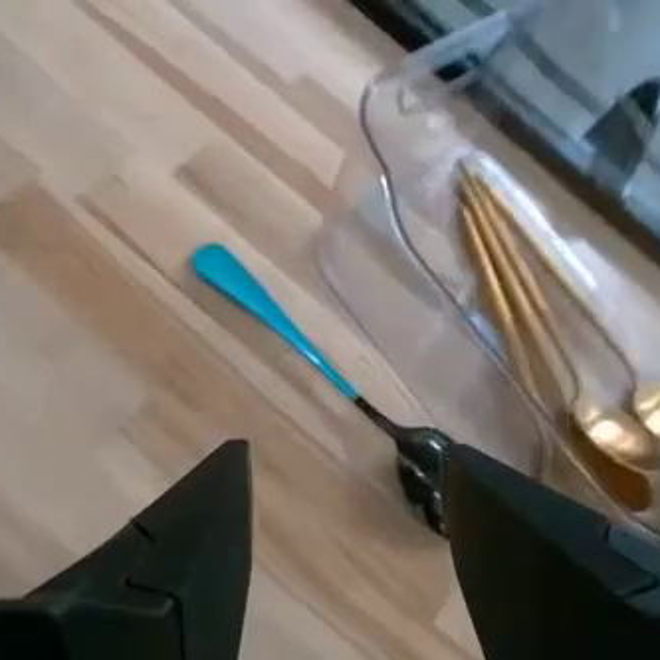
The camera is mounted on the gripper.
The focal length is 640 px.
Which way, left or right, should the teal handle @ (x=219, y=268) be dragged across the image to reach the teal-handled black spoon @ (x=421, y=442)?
Right.
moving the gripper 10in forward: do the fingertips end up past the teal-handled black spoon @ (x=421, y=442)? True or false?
True.
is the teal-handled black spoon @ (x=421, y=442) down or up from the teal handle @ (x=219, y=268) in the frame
Down.
